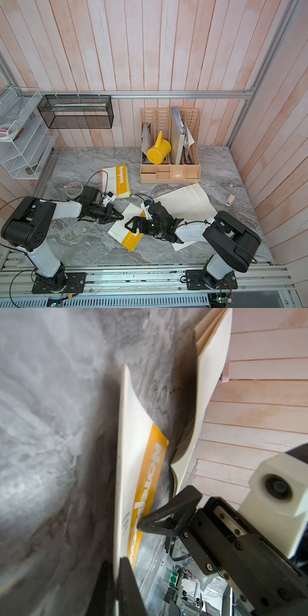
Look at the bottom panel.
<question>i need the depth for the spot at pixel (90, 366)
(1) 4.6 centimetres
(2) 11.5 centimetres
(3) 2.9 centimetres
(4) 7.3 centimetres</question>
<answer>4</answer>
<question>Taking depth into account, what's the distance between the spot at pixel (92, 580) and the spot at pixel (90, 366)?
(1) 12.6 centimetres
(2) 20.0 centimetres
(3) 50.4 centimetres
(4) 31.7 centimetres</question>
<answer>1</answer>
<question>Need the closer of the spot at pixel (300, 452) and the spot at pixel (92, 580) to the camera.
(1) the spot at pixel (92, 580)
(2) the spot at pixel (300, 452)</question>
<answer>1</answer>
